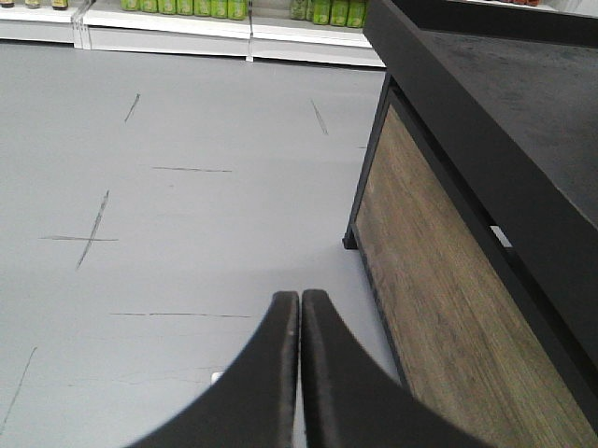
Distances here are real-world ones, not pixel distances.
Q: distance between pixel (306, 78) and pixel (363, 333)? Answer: 178 centimetres
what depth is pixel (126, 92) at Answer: Estimated at 223 centimetres.
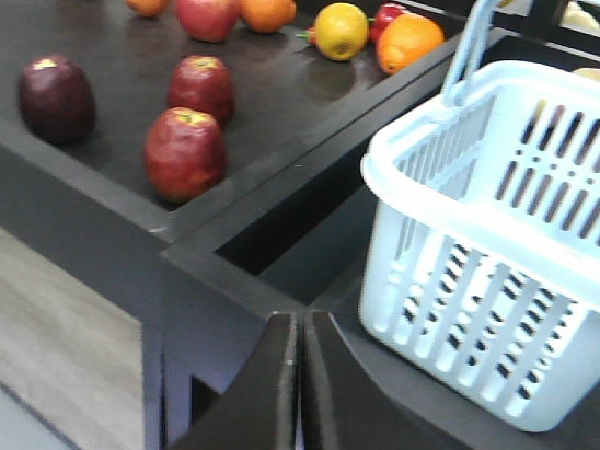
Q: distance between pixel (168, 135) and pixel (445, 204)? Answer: 28 centimetres
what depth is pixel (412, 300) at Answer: Estimated at 38 centimetres.
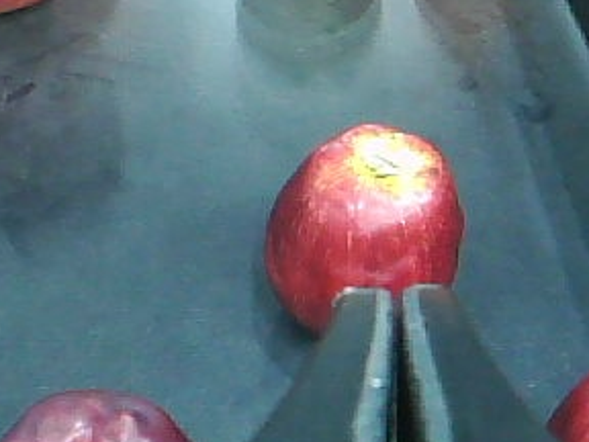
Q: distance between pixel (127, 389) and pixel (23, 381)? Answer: 4 centimetres
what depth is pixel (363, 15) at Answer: Estimated at 59 centimetres.
